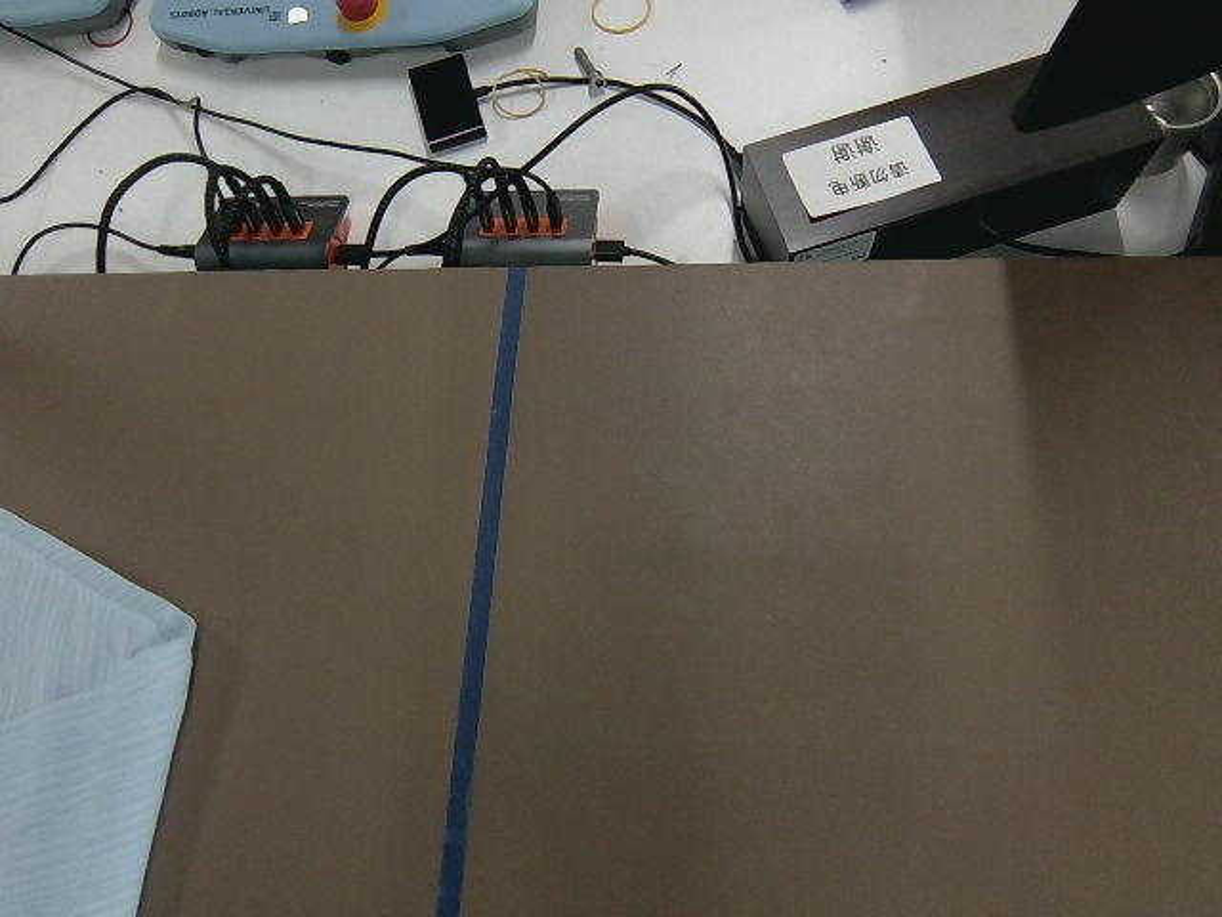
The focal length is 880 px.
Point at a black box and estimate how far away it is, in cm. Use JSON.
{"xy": [898, 170], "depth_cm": 51.2}
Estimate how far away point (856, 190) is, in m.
0.511
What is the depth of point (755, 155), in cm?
52.6
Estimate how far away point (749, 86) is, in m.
0.629
